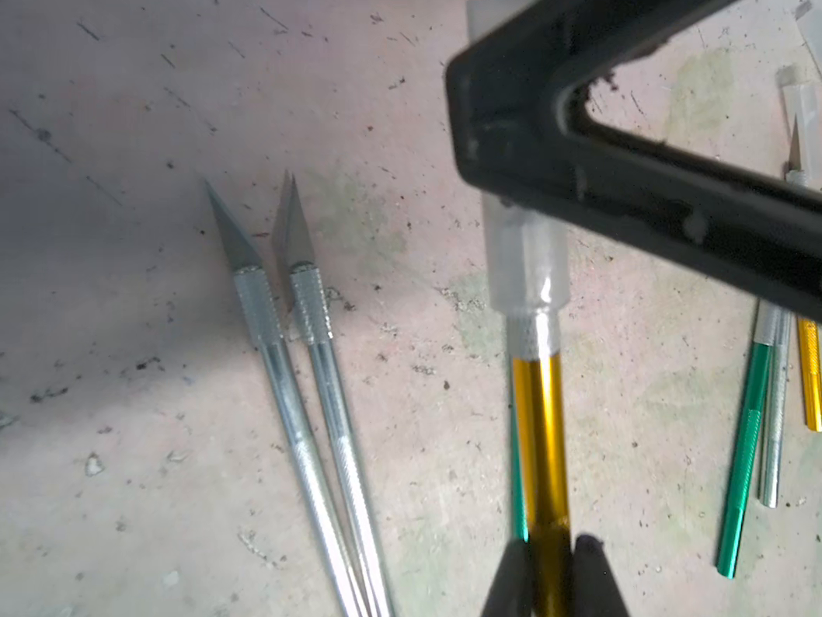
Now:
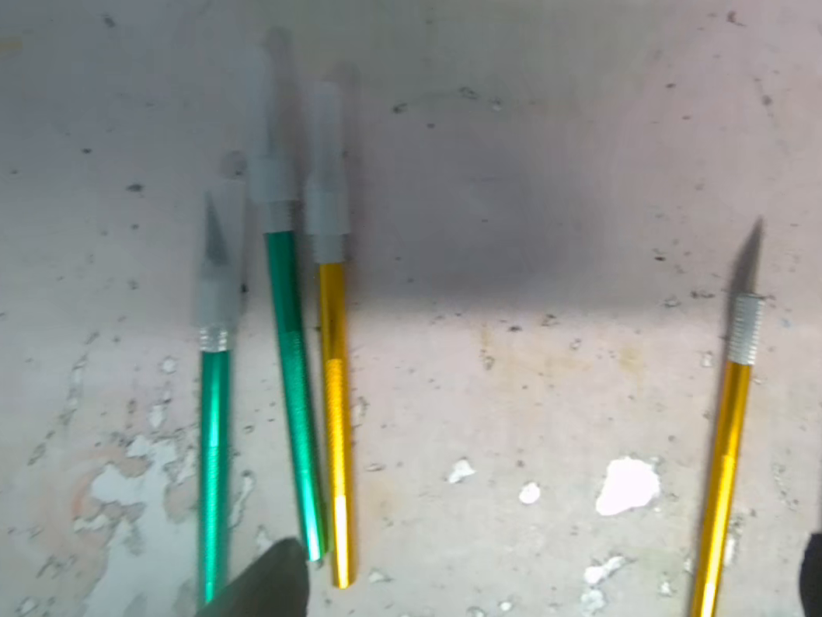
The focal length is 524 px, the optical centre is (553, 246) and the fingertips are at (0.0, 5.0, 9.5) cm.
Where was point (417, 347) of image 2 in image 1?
out of view
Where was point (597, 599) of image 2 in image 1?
out of view
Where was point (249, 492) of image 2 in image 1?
out of view
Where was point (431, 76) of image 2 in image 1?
out of view
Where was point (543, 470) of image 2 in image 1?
out of view
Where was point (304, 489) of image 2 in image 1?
out of view
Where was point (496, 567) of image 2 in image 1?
out of view
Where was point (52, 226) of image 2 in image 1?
out of view
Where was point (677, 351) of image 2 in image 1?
[41, 474]
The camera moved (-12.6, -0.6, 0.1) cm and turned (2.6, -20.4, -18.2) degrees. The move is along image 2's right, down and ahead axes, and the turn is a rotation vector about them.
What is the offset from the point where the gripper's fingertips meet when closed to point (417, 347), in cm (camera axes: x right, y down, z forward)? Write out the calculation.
In image 1: out of view, so can't triangulate
Estimated depth: about 16.1 cm
Right of the camera: about -4.2 cm
Down from the camera: about 2.9 cm
Offset = (right, down, depth) - fingertips = (-4.2, 2.9, 16.1) - (0.0, 5.0, 9.5) = (-4.2, -2.1, 6.6) cm
Between the fingers? no
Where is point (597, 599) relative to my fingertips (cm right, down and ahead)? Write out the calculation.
In image 1: out of view, so can't triangulate
Estimated depth: about 17.0 cm
Right of the camera: about 1.4 cm
Down from the camera: about 10.7 cm
Offset = (right, down, depth) - fingertips = (1.4, 10.7, 17.0) - (0.0, 5.0, 9.5) = (1.4, 5.7, 7.5) cm
Between the fingers? no
